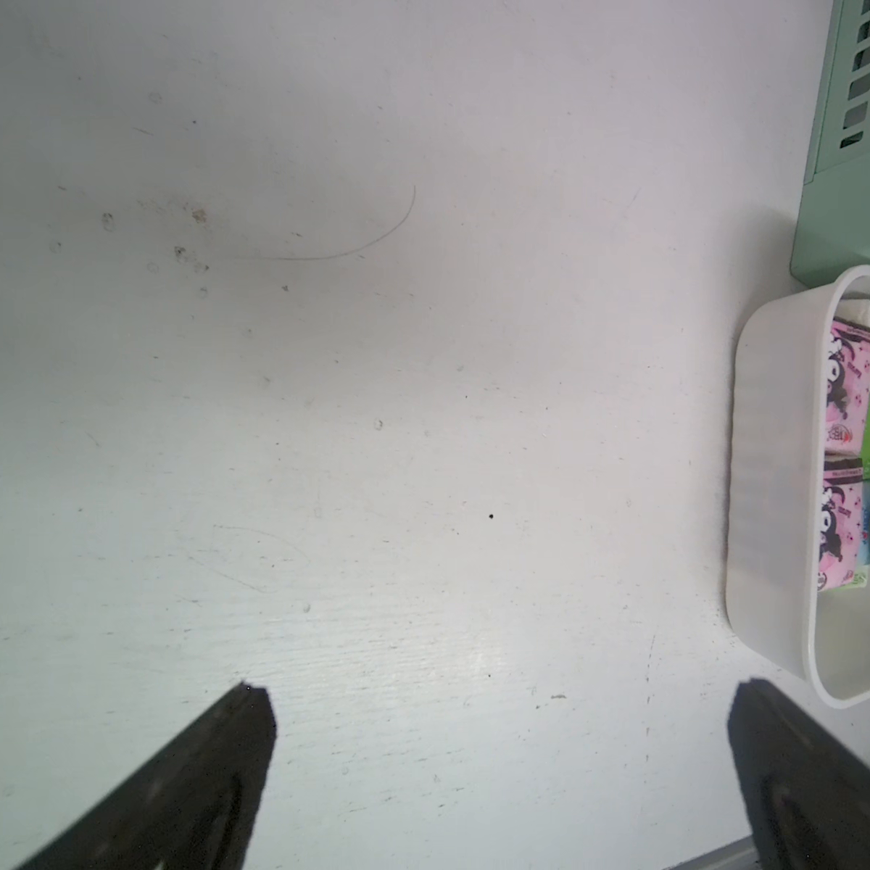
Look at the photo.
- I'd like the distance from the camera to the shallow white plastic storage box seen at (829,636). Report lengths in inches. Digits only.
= 13.9
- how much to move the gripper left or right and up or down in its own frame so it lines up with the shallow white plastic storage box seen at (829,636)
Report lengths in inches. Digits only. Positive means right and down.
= [9.3, 7.8]
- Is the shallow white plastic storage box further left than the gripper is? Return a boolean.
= False
